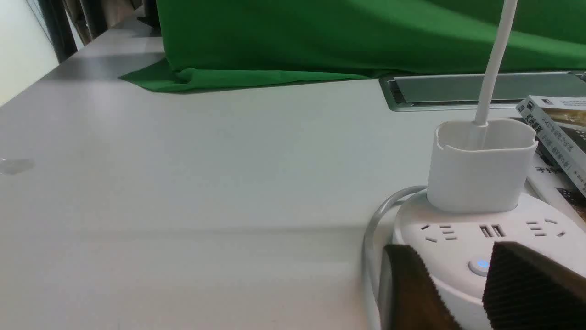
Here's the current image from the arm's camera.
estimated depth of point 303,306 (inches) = 11.4
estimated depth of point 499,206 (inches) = 11.8
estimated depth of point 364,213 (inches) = 14.4
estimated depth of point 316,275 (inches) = 12.2
